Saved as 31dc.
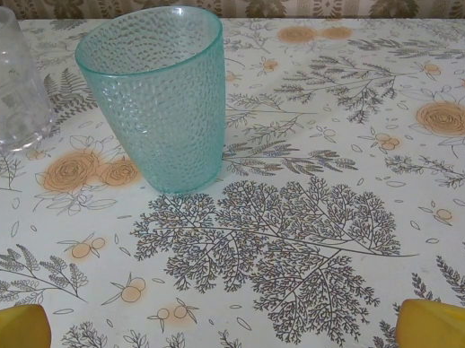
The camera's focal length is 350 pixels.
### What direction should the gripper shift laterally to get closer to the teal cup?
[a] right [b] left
b

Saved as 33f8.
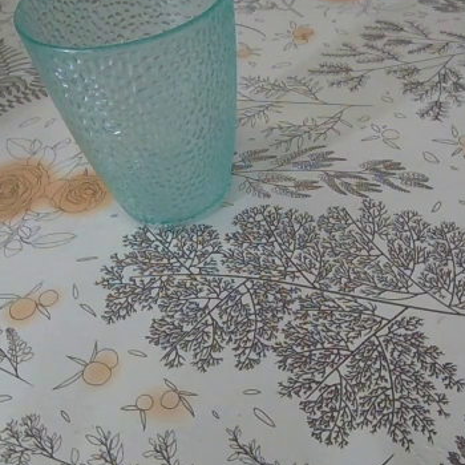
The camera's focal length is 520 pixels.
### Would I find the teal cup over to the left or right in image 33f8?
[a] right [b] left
b

